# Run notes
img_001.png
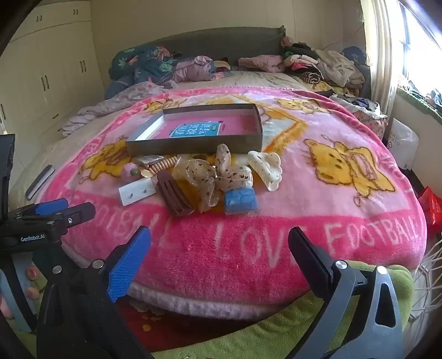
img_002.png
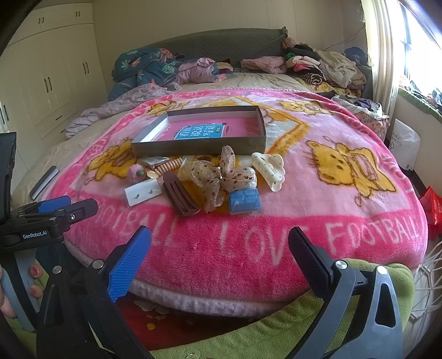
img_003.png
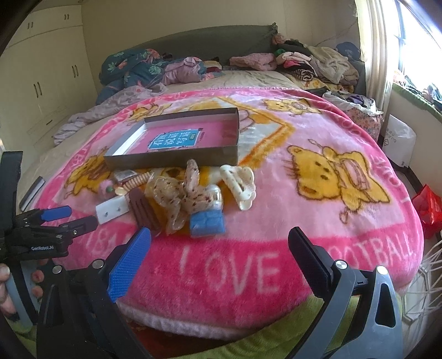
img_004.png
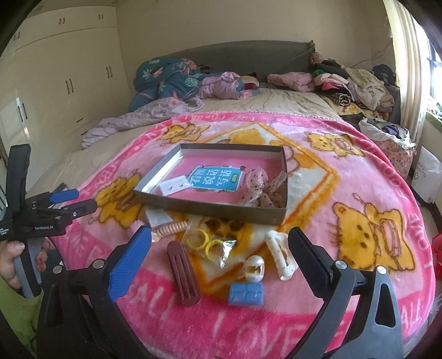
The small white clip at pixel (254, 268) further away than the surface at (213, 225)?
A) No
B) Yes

A

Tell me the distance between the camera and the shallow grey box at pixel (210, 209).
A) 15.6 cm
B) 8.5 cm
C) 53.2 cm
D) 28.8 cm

D

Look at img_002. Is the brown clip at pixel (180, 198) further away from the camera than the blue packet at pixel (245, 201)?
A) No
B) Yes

B

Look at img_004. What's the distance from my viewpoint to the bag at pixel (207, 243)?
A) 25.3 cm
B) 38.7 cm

A

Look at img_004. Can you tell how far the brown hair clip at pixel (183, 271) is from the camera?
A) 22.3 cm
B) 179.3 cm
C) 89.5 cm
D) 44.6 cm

A

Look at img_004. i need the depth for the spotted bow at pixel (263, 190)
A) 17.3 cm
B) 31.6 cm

B

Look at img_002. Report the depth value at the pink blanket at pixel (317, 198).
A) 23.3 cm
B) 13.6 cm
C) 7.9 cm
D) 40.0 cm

A

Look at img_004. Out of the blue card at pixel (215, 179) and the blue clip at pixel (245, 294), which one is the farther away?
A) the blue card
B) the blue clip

A

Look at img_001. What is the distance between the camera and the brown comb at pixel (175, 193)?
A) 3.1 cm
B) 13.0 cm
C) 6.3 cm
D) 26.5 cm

D

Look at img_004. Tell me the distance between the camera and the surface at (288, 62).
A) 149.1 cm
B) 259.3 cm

A

